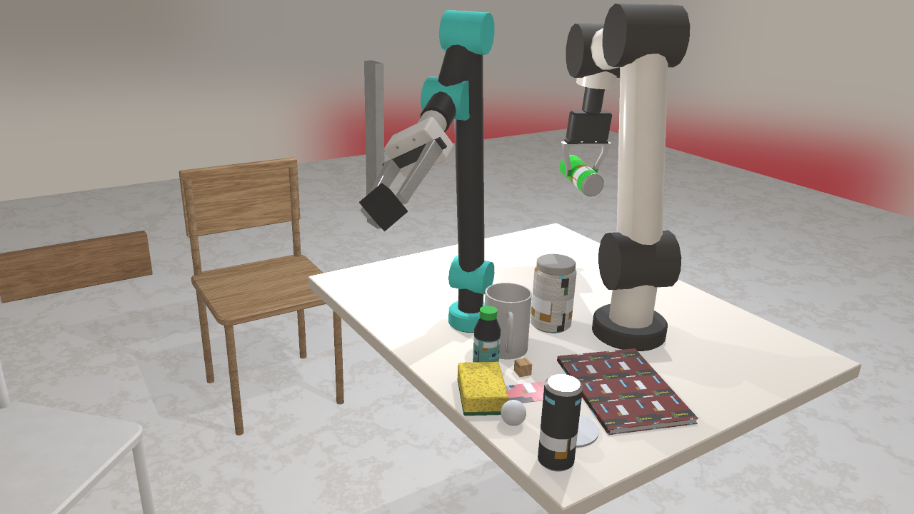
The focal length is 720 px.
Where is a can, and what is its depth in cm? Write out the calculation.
Location: (560, 422)
Opposite edges: (555, 470), (564, 374)
Apparent span = √((564 − 555)² + (470 − 374)²) = 96 px
True span ≈ 14.0 cm
Depth = focal length × true span / apparent span = 720 × 14.0 / 96 = 105.0 cm
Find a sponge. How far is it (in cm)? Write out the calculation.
Location: (481, 388)
Opposite edges: (459, 389), (506, 388)
Apparent span = √((506 − 459)² + (389 − 388)²) = 47 px
True span ≈ 7.5 cm
Depth = focal length × true span / apparent span = 720 × 7.5 / 47 = 114.9 cm
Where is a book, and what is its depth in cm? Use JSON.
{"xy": [626, 392], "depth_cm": 120.9}
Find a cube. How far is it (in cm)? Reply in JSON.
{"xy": [523, 367], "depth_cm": 125.4}
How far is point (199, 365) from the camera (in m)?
2.927
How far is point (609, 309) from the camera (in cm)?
143.8
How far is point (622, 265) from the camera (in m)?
1.296
